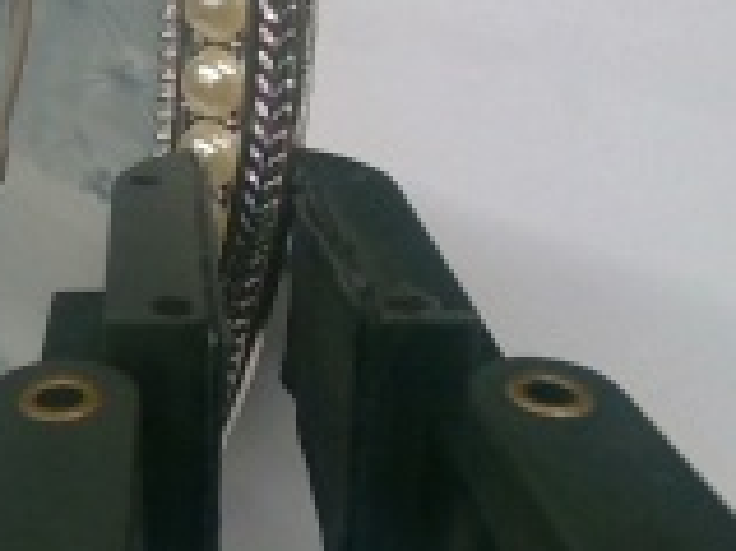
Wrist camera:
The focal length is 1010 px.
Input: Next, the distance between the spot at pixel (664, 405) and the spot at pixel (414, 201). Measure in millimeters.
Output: 73 mm
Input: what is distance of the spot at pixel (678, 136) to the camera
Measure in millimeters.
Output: 278 mm
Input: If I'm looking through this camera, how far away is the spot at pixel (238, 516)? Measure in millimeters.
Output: 194 mm
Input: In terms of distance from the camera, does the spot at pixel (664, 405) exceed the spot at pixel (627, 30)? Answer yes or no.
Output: no
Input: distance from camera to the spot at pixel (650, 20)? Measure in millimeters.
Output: 313 mm
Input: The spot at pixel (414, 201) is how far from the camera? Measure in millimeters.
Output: 255 mm
